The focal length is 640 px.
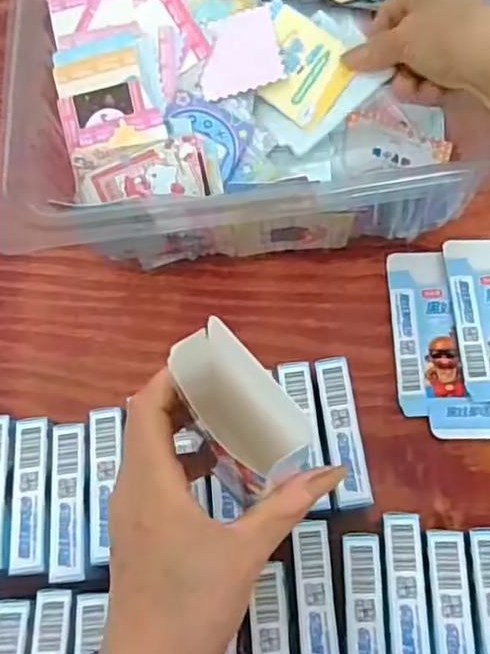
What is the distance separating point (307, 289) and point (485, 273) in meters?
0.140

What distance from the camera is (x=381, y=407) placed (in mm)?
469

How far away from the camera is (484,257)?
499mm

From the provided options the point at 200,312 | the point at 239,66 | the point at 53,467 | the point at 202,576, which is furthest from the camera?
the point at 200,312

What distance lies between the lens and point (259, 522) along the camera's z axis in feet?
0.939

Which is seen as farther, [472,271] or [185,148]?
[472,271]

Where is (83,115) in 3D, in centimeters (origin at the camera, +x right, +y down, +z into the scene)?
(-11.7, -15.4, 46.5)

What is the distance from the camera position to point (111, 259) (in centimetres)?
49.7

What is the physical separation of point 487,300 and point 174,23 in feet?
1.026

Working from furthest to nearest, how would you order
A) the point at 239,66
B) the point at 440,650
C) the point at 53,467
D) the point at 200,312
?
the point at 200,312, the point at 239,66, the point at 53,467, the point at 440,650

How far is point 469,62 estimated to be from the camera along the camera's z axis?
1.089ft

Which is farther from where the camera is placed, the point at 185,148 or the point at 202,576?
the point at 185,148

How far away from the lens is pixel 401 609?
14.21 inches

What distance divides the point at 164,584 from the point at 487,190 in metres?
0.416

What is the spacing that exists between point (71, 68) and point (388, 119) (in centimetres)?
23.8

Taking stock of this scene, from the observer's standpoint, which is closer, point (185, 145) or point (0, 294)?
point (185, 145)

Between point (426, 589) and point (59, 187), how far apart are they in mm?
357

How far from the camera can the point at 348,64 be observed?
42.4 centimetres

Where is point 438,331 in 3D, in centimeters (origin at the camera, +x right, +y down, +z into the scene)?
(14.6, 0.3, 47.8)

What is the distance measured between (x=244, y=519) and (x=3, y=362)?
0.302 meters

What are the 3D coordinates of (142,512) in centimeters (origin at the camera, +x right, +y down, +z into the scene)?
(-4.3, 7.8, 27.9)

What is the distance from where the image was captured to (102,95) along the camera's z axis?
46.3 centimetres

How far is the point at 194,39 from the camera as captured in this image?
46.2 centimetres
